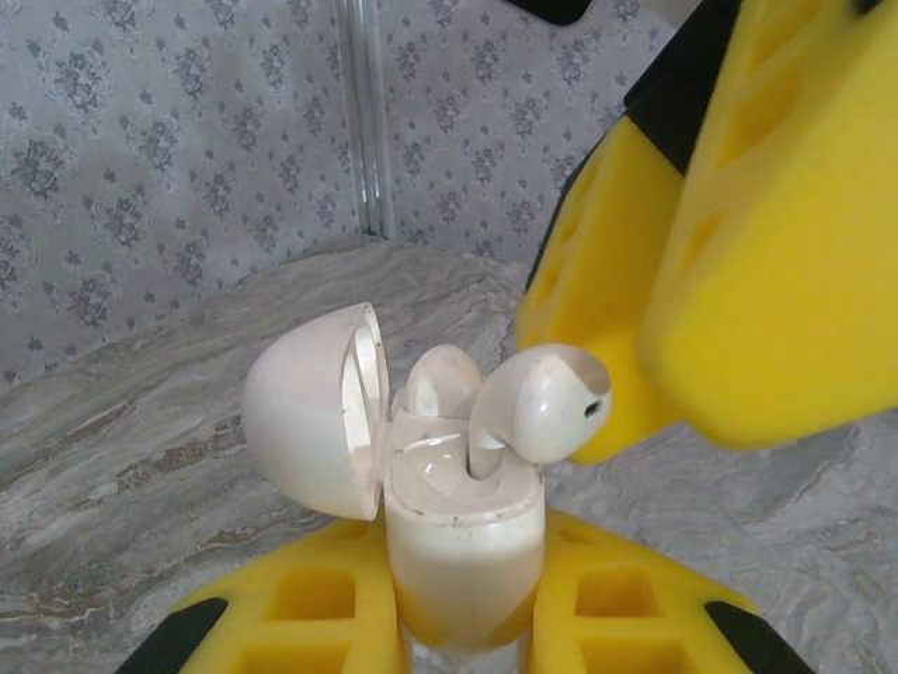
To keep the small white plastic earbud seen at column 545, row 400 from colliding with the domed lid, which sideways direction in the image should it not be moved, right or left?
Left
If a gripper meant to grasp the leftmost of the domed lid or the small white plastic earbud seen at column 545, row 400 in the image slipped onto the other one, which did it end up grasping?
The small white plastic earbud
